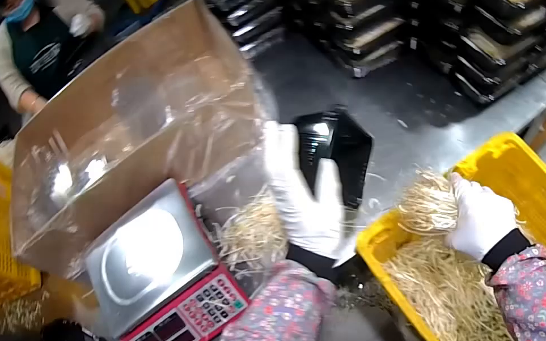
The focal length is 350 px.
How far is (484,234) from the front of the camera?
359 mm

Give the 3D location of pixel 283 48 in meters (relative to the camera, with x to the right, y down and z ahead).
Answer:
(0.020, -0.360, 1.000)

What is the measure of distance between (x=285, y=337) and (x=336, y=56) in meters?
0.68

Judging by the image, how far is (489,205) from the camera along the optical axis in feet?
1.23

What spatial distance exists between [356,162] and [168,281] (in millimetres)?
418

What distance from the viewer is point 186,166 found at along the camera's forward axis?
2.496 ft

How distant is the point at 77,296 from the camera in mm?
797

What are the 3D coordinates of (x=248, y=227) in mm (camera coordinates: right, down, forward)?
(-52, 114, 707)

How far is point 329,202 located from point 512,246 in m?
0.24

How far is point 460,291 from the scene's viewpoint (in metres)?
0.59

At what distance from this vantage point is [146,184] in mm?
719

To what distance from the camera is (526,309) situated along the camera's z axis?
29.7 centimetres

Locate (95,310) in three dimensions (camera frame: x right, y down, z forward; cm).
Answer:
(-48.4, 34.8, 76.8)

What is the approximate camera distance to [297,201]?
1.240ft

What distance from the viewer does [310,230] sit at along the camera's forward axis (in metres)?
0.38

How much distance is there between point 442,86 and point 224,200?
586 mm
